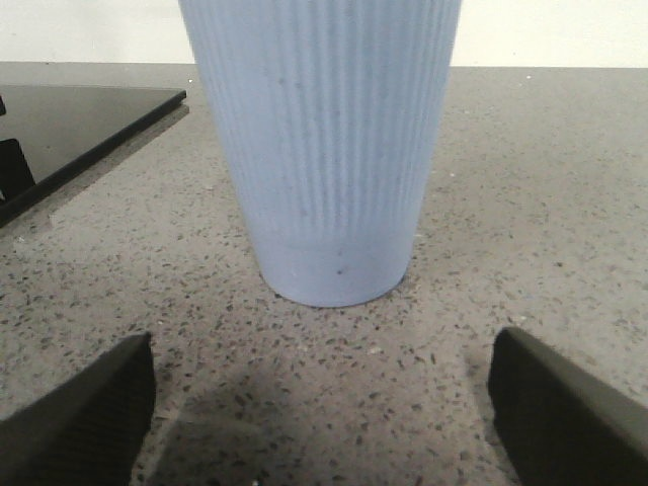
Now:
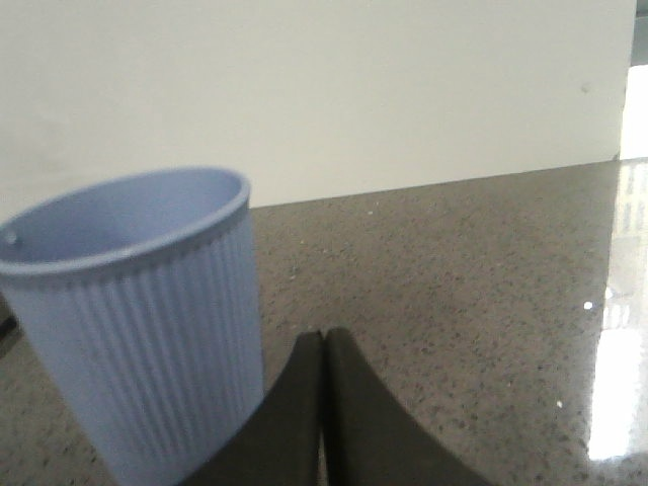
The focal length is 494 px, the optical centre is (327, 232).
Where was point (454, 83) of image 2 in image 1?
out of view
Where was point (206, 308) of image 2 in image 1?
[411, 53]
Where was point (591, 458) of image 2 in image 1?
out of view
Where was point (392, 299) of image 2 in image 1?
[551, 164]
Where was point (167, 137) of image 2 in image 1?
out of view
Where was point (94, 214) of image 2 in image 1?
out of view
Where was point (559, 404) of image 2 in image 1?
out of view
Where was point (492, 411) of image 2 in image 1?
out of view
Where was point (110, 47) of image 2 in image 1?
out of view
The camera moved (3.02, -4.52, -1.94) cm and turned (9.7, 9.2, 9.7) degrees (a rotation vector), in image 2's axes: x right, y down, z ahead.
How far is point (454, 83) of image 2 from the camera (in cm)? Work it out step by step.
Match in image 1: out of view, so can't triangulate
Depth ≈ 42.3 cm
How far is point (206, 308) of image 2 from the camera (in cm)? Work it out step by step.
Match in image 1: (411, 53)
Lens distortion: small
Without the rotation = (411, 53) rotated by (-9.7, -9.2, -9.7) degrees = (306, 140)
Shift in y = 140 − 308 = -168 px
Pixels from centre = 140 − 232 = -92 px
Depth = (focal length × move down − pixels from centre × move ahead) ÷ shift = (494 × (-4.52) − (-92) × (-1.94)) ÷ (-168) = (-2232.88 − 178.48) ÷ (-168) = -2411.36 ÷ (-168) = 14.4 cm
